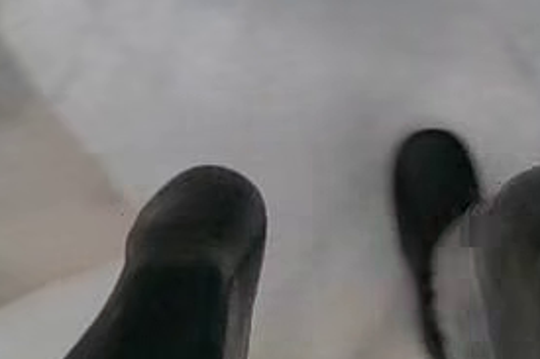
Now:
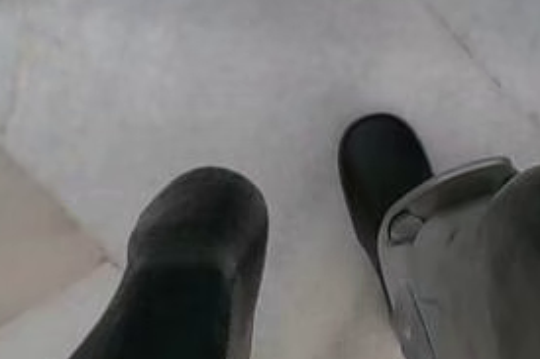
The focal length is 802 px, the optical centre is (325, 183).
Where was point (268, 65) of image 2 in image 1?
[330, 68]
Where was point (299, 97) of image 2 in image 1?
[357, 103]
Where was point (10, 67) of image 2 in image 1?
[76, 38]
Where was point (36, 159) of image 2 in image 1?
[89, 132]
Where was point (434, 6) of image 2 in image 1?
[503, 30]
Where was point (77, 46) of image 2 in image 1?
[144, 25]
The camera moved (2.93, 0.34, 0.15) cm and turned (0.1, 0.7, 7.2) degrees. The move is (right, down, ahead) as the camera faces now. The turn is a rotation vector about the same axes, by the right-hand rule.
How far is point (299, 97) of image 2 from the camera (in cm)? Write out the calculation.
In image 1: (357, 103)
Lens distortion: small
With the camera's turn undone = (357, 103) rotated by (-0.1, -0.7, -7.2) degrees = (337, 102)
Shift in x = 337 - 299 = 38 px
Pixels from centre = 337 - 325 = 12 px
Depth = (focal length * move right - pixels from centre * move ahead) / shift = (802 * 2.93 - 12 * 0.15) / 38 = (2349.86 - 1.8) / 38 = 2348.06 / 38 = 61.8 cm
